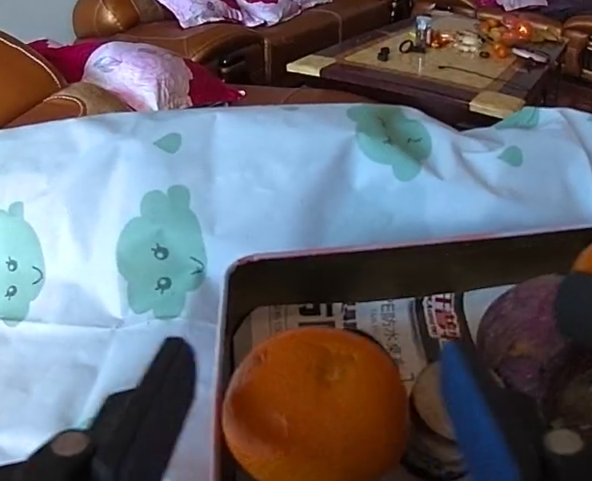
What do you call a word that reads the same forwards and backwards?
A word that reads the same in both directions is called a palindrome.
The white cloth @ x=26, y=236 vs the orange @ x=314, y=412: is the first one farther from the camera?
Yes
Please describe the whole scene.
A gripper with dark fingers is positioned over an open box that holds fruit on top of printed paper. The box rests on a pale cover with green cartoon shapes. Behind it are brown sofas and a low wooden table with various items on it.
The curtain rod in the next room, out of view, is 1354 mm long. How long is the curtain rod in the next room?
The curtain rod in the next room is 1354 mm long.
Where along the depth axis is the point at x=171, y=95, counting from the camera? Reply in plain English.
From the lens, the point at x=171, y=95 is about 1217 mm away.
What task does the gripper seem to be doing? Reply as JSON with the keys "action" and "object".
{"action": "reaching to grasp", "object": "round orange fruit"}
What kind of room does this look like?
A living room
